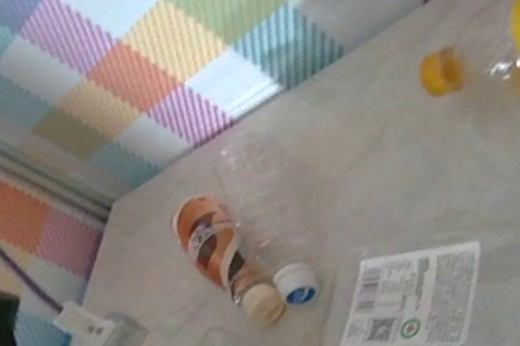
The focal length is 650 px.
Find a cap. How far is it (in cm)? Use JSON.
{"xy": [297, 282], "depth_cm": 50.4}
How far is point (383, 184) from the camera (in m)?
0.508
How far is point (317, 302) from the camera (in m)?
0.515
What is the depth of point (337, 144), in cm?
58.1
